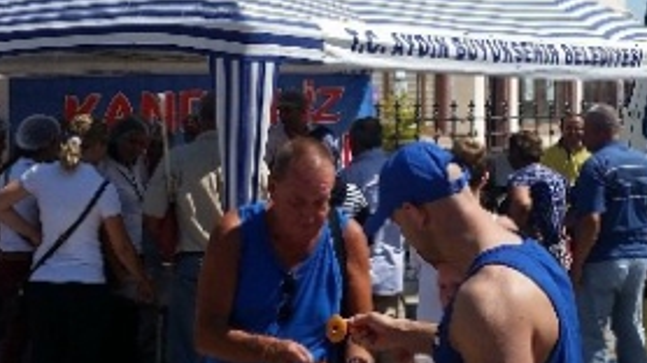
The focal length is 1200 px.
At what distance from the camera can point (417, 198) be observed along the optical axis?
267 cm

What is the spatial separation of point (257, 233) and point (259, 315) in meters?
0.24

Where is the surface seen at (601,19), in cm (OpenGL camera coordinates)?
(200, 116, -860)

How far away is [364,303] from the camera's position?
12.6ft

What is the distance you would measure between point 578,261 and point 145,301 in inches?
92.3

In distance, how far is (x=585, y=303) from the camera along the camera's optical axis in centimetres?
674

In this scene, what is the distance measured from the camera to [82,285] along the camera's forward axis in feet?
19.4

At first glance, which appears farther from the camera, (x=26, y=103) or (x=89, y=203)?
(x=26, y=103)

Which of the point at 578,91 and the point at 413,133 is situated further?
the point at 578,91

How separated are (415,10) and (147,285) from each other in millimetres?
2397

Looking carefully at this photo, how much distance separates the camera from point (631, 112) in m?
11.5

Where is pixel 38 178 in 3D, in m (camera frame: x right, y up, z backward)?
(-1.41, 0.02, -5.95)

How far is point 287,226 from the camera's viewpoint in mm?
3492

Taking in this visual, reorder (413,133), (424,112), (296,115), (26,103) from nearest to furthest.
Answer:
(296,115) → (26,103) → (413,133) → (424,112)

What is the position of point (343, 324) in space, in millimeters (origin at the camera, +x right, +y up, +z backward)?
(54, -395, -3356)

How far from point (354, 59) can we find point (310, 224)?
2.91 m

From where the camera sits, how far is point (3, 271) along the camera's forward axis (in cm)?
648

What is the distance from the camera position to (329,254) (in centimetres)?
371

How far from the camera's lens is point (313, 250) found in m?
3.63

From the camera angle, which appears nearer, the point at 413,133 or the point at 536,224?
the point at 536,224

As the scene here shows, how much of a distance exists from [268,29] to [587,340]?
2.45 m

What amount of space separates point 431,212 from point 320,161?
781mm

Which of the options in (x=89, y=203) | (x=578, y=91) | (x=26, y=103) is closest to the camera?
(x=89, y=203)
